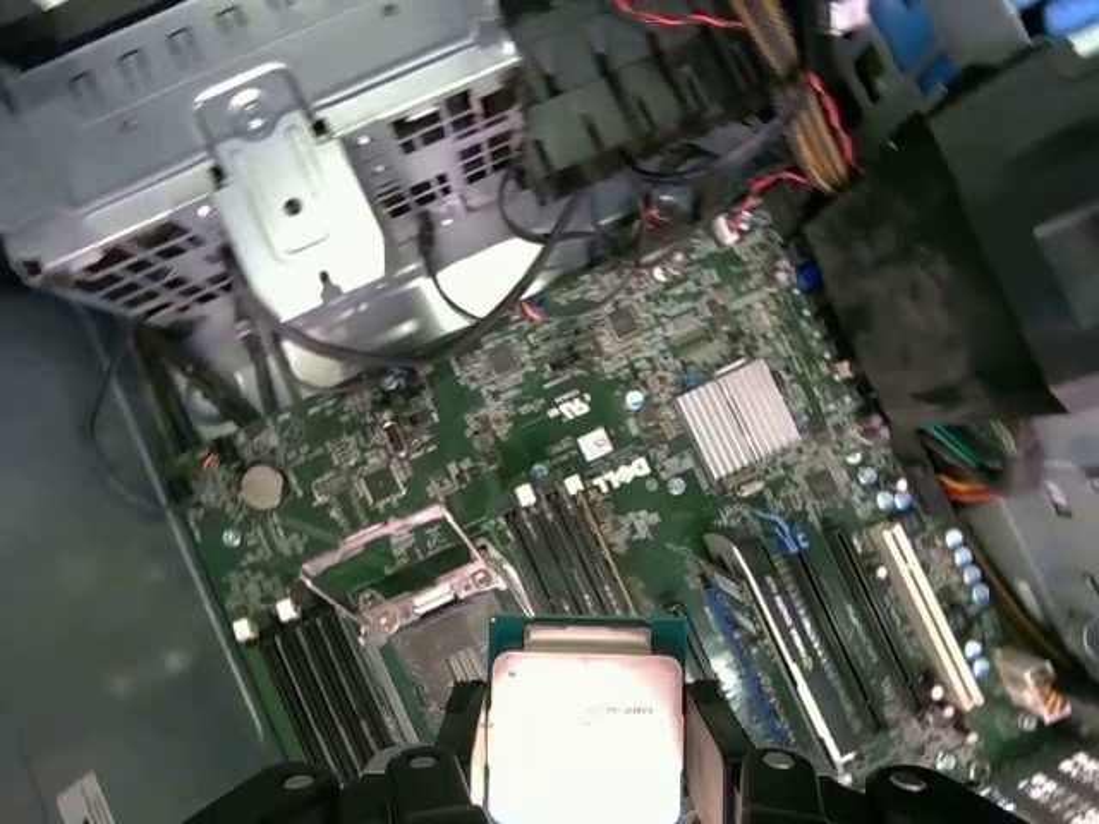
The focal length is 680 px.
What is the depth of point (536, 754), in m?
0.148
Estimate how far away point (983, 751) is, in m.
0.305
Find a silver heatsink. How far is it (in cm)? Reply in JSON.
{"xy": [739, 419], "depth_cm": 30.6}
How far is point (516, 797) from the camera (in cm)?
14.8
